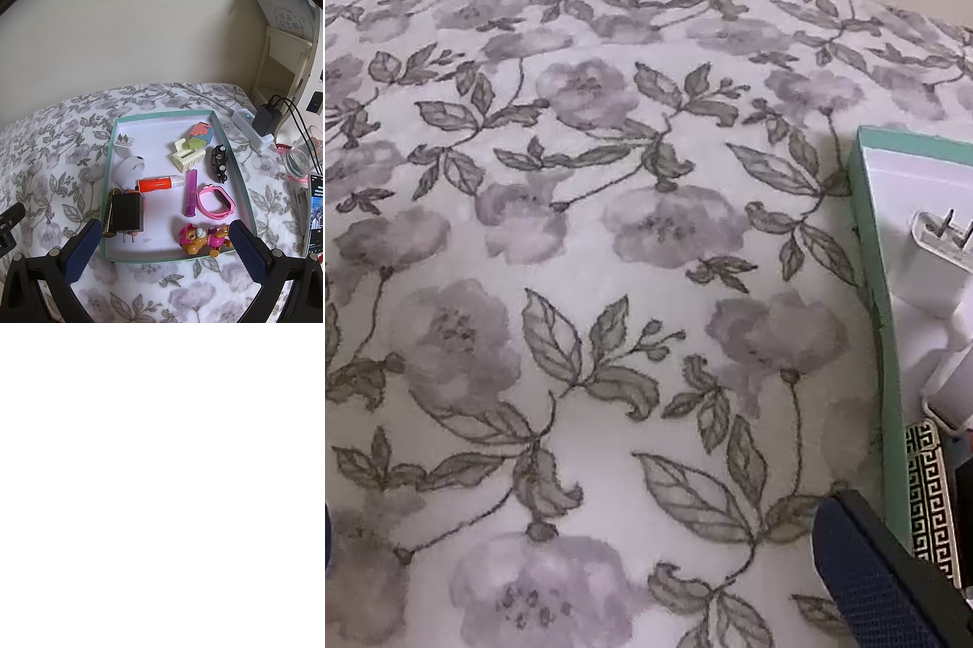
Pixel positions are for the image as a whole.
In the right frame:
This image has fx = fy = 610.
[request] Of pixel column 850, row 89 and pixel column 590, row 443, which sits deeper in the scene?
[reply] pixel column 850, row 89
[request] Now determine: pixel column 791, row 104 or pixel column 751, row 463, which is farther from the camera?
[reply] pixel column 791, row 104
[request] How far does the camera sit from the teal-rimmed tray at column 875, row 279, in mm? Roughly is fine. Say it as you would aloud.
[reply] two hundred eighty-five millimetres
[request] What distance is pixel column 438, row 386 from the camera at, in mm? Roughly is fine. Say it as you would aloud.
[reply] two hundred seventy-two millimetres
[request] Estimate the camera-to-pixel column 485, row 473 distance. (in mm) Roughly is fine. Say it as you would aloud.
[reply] two hundred fifty-two millimetres
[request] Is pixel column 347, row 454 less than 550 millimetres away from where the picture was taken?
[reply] yes
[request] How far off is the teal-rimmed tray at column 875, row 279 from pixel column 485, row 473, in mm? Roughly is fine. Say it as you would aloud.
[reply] two hundred six millimetres
